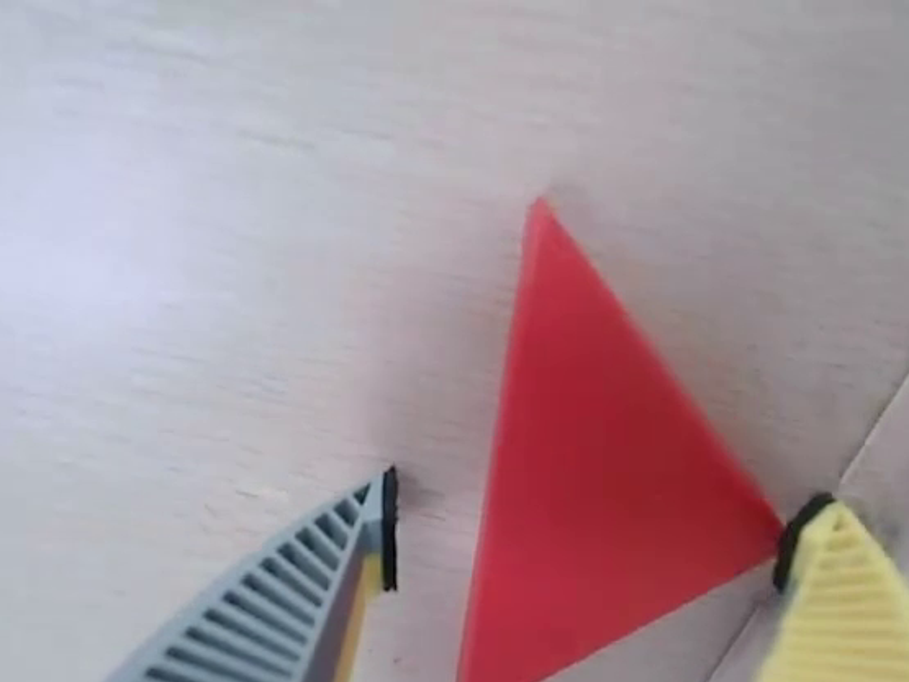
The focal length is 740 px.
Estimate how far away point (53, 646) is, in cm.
14.6
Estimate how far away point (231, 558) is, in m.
0.135
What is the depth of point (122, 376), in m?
0.119
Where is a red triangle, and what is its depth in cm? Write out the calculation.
Location: (621, 509)
Edges: (494, 458), (764, 499)
Span in pixels = sqrt((764 - 494)^2 + (499 - 458)^2) = 273 px
Physical span: about 4.5 cm
Depth = focal length * physical span / span in pixels = 740 * 4.5 / 273 = 12.2 cm
